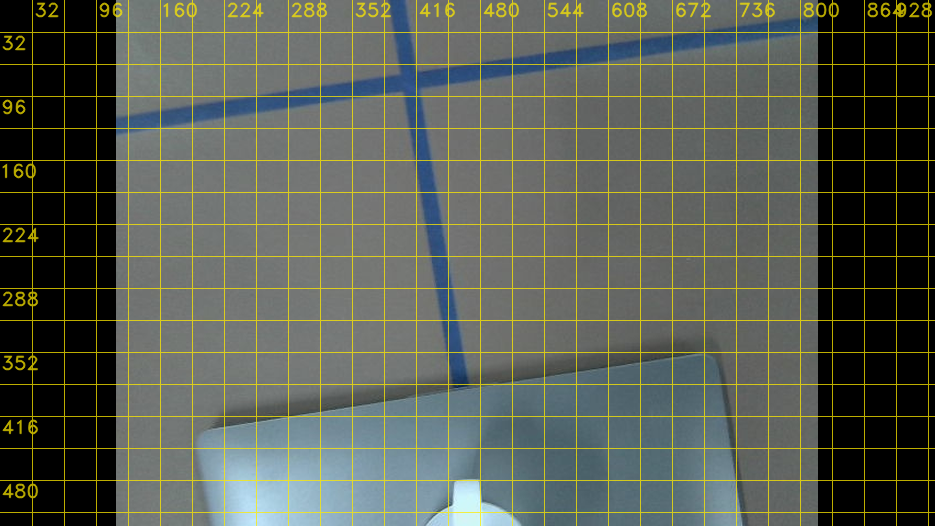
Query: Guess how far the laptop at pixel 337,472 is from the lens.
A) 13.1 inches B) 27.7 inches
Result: A) 13.1 inches
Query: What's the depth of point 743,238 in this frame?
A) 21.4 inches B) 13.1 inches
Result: B) 13.1 inches
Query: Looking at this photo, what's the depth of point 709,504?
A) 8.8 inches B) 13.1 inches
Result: B) 13.1 inches
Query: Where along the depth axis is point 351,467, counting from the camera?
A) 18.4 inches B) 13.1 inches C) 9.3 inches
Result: B) 13.1 inches
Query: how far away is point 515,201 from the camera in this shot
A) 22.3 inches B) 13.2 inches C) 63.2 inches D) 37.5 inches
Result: B) 13.2 inches
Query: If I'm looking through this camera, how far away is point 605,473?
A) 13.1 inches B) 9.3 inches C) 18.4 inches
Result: A) 13.1 inches
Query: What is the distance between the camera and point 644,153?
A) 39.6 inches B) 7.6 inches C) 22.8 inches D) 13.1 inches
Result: D) 13.1 inches
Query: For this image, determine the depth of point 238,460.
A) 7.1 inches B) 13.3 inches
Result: B) 13.3 inches
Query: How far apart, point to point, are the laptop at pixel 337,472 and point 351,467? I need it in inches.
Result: 0.4 inches
